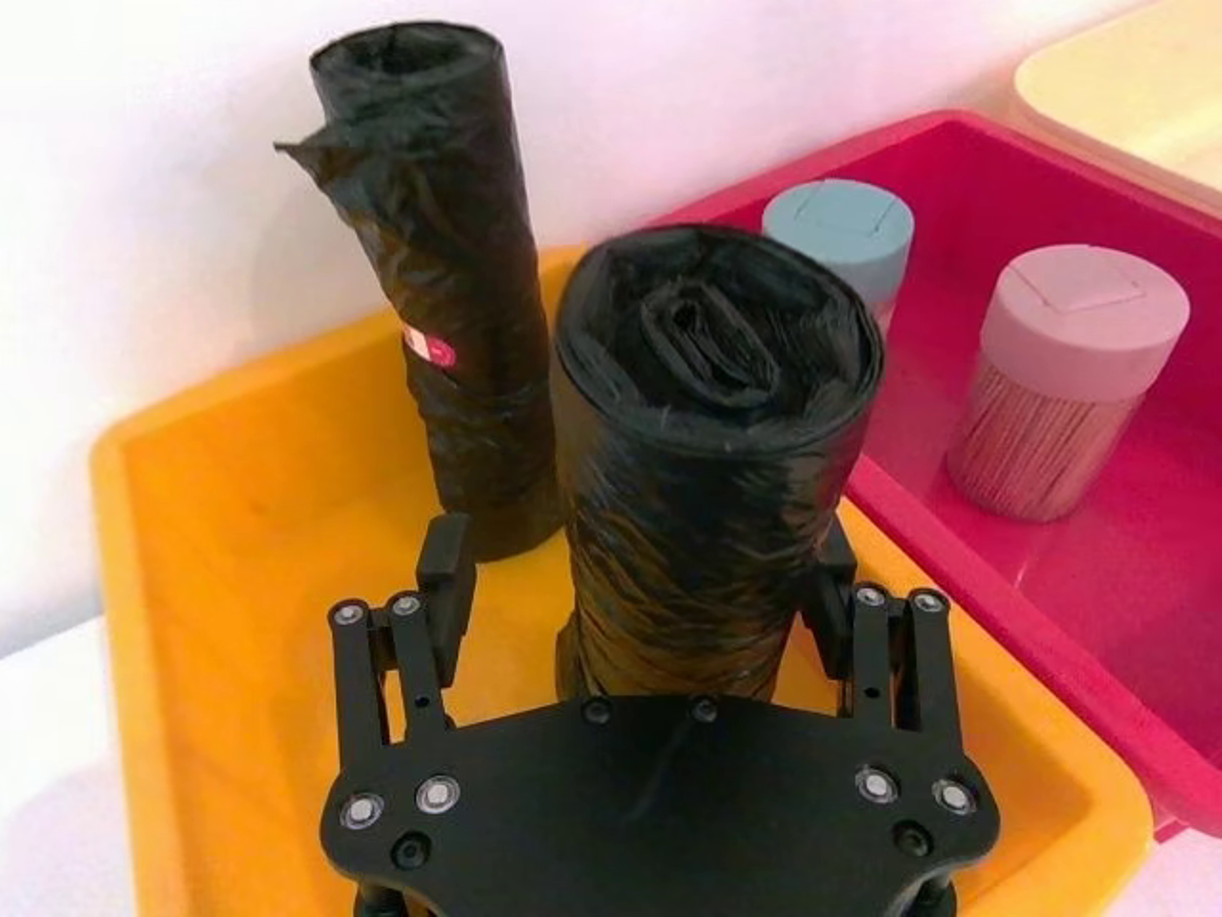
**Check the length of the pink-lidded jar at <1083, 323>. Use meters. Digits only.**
0.09

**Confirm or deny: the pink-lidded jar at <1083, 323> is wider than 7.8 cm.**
no

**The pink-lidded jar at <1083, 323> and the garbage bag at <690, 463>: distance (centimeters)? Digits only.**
18

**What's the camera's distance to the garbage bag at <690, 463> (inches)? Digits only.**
4

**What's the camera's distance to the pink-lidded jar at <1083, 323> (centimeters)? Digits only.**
21

